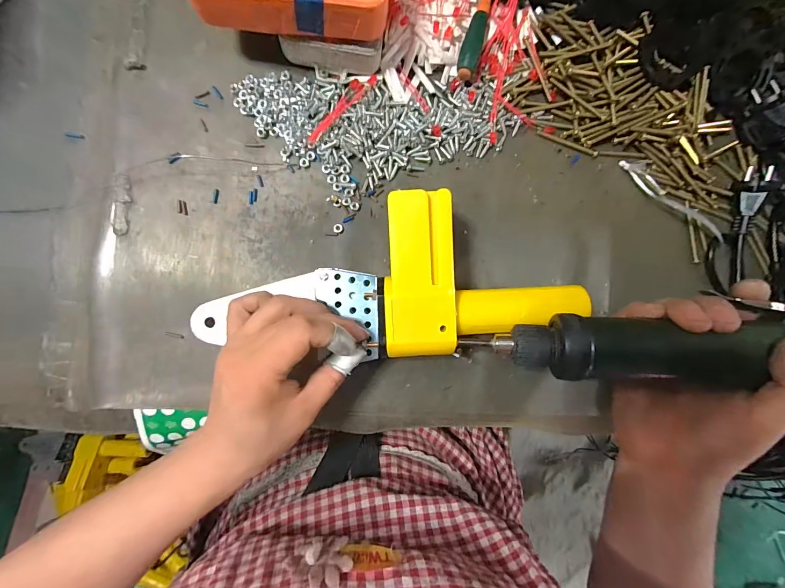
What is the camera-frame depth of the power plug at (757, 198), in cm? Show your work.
Edge pixels: (775, 167), (733, 230)
Physical span across the line of sight: about 6.7 cm
Span in the image = sqrt((775 - 733)^2 + (230 - 167)^2) = 76 px
Focal length: about 340 px
Distance = focal length * physical span / span in the image = 340 * 6.7 / 76 = 30.0 cm
